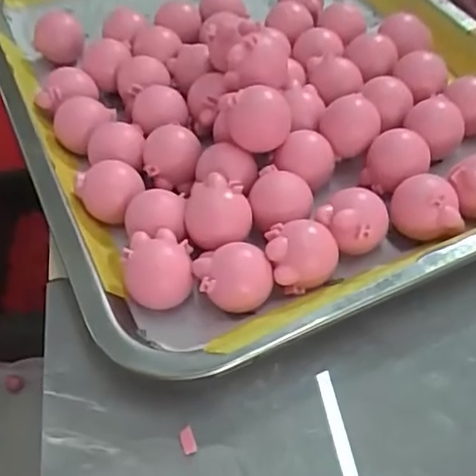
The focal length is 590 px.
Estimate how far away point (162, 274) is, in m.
0.24
